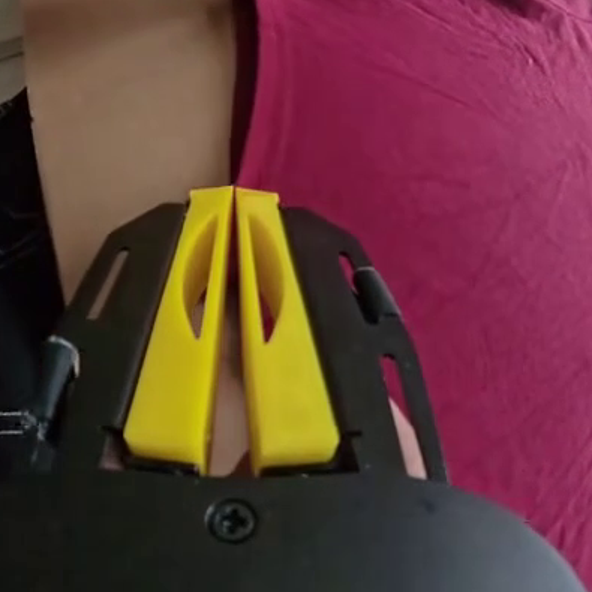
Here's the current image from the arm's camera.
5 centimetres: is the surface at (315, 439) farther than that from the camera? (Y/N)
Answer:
Y
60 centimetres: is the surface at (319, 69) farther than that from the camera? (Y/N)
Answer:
N
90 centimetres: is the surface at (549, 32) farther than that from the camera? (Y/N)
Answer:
N
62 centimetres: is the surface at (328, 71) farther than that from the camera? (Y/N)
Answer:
N
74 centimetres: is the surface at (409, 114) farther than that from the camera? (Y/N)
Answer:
N
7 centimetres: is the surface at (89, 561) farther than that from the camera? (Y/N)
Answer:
N
